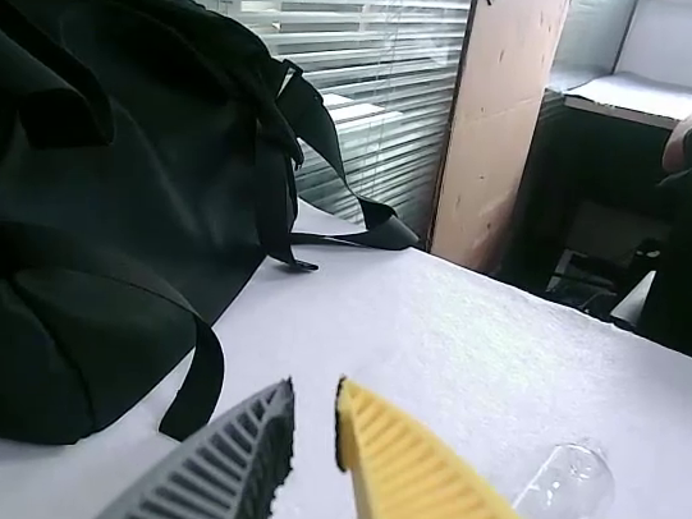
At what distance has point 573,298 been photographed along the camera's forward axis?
1802 millimetres

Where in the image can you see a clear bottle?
[563,486]

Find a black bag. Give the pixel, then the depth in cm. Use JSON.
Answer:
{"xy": [79, 194], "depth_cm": 35.2}

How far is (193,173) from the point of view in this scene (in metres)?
0.44

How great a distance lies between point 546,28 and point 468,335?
0.95 m

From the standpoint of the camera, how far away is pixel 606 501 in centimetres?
31.6

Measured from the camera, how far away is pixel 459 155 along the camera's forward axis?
104.8 centimetres

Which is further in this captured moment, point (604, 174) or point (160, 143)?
point (604, 174)

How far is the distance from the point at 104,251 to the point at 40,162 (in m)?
0.08

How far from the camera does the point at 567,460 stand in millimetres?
333

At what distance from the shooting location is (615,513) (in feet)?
1.02

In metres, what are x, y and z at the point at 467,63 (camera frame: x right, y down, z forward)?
(0.197, -0.318, 0.949)

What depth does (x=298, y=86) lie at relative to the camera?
496 millimetres

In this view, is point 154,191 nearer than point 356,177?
Yes

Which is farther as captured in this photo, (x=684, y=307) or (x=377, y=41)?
(x=377, y=41)

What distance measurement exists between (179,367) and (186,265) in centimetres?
7.5

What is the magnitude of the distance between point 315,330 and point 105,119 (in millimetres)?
201

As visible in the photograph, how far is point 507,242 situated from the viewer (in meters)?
1.49

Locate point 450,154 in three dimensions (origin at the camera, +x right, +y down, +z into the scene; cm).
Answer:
(18.3, -18.4, 101.7)
